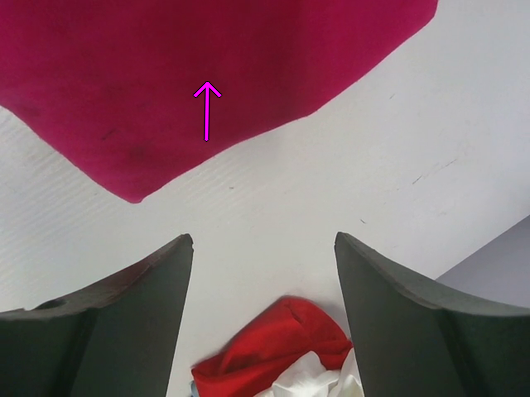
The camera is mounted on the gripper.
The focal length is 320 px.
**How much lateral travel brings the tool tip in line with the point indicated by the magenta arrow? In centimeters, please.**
Left 2.2 cm

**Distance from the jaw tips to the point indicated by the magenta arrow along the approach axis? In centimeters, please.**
3.7 cm

